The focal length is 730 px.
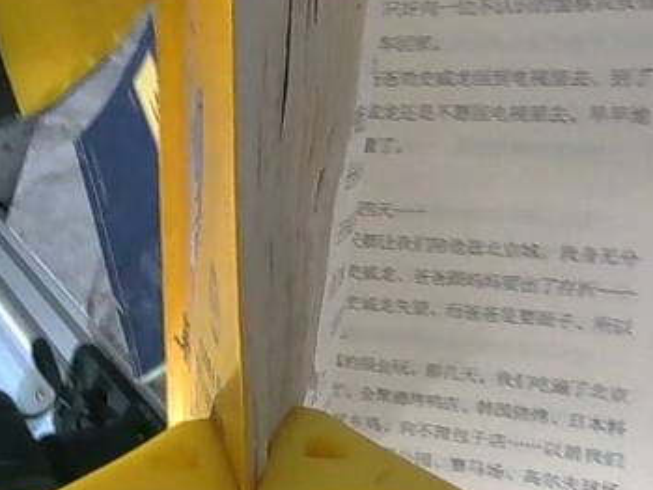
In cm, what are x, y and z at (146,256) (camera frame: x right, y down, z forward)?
(-11.3, 0.7, 44.9)

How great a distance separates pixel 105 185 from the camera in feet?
1.59

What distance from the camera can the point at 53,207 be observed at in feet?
1.79

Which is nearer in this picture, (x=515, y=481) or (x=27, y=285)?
(x=515, y=481)

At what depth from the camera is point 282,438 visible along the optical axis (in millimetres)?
86

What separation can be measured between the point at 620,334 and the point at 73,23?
18.6 centimetres

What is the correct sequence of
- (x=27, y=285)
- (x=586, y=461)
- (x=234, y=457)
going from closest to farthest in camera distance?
(x=234, y=457), (x=586, y=461), (x=27, y=285)

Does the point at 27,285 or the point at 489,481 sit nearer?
the point at 489,481

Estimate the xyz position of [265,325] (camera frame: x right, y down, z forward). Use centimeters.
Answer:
(-0.7, 0.9, 8.3)

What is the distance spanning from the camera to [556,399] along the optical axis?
0.21m

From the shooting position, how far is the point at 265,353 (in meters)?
0.08

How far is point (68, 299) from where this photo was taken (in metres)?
0.53

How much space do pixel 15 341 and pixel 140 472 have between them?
0.54 metres

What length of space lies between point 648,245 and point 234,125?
0.16 m

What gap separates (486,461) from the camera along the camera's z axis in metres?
0.21

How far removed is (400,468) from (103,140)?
17.55 inches

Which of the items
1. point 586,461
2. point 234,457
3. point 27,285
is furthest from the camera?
point 27,285

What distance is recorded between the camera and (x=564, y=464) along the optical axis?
20.9 cm

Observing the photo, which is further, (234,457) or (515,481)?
(515,481)

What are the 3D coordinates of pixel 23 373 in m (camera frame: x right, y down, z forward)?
(-0.238, 0.102, 0.556)

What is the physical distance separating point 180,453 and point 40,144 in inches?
21.25

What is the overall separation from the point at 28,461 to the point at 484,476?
0.23 meters

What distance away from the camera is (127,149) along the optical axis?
0.46m
